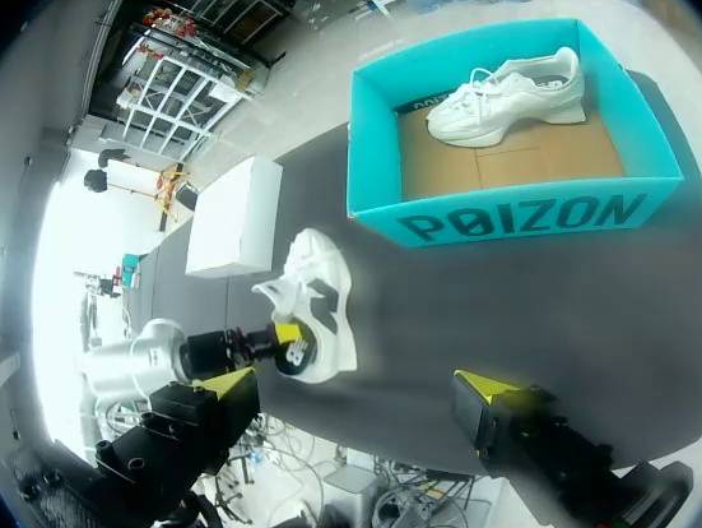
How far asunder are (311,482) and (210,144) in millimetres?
4436

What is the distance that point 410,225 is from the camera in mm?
327

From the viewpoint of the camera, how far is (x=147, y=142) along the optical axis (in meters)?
3.49

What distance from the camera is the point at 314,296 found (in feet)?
1.45

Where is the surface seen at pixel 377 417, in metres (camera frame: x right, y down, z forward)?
(0.046, 0.268, 0.416)

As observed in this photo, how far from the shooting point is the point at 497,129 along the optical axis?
0.34m

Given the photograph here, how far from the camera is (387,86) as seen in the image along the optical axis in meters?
0.41

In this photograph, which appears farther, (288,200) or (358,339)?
(288,200)

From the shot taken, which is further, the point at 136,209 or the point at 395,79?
the point at 136,209

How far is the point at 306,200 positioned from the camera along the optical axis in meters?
0.61

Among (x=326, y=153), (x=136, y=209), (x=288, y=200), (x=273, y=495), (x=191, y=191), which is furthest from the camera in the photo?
(x=136, y=209)

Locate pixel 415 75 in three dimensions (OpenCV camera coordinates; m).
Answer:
(0.109, -0.327, 0.373)

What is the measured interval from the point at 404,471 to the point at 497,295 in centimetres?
105.0

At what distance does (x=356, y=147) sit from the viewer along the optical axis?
35.1 cm

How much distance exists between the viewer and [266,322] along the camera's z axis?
0.63 metres

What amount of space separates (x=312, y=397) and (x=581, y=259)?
1.788 ft

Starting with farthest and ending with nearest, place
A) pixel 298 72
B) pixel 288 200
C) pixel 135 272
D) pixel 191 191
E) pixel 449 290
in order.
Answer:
pixel 298 72 > pixel 135 272 > pixel 191 191 > pixel 288 200 > pixel 449 290

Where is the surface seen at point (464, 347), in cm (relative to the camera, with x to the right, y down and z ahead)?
(16.6, 12.1, 35.5)

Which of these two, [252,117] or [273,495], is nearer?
[273,495]

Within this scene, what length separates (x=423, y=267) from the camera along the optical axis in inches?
16.34

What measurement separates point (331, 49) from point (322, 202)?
2619 millimetres

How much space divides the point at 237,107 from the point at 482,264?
4070mm

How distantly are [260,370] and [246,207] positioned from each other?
1.334ft
